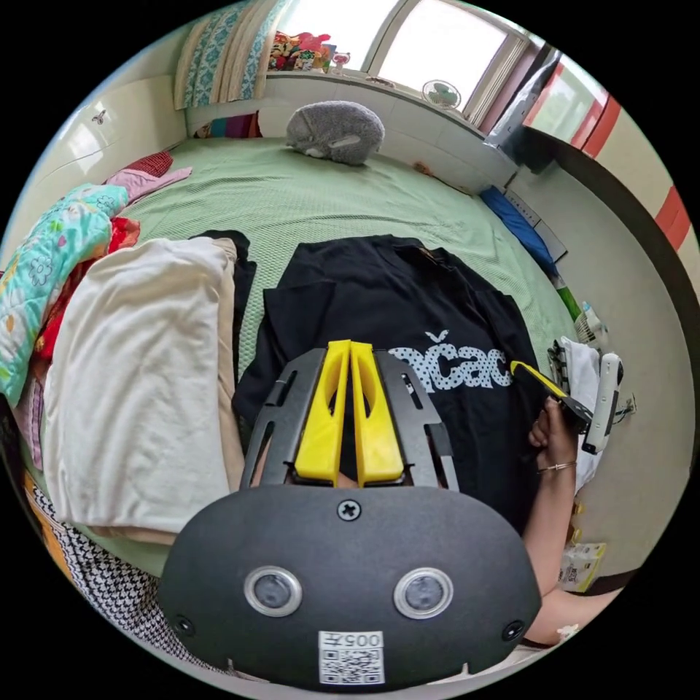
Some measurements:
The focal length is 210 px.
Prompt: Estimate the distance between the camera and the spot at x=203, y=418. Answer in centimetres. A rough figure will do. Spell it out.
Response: Sixteen centimetres

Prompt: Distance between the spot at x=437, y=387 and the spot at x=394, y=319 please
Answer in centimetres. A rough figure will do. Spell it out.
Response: Fourteen centimetres

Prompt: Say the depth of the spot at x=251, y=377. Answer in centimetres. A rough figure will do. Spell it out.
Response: Twenty-two centimetres

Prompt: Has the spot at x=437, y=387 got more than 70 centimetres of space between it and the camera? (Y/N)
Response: N

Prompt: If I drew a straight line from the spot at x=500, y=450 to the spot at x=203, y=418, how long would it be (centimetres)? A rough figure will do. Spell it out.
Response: Forty-five centimetres

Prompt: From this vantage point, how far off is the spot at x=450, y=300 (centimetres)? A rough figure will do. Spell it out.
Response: Forty centimetres

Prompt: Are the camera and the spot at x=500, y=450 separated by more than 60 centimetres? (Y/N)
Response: N

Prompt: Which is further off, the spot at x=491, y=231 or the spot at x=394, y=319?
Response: The spot at x=491, y=231

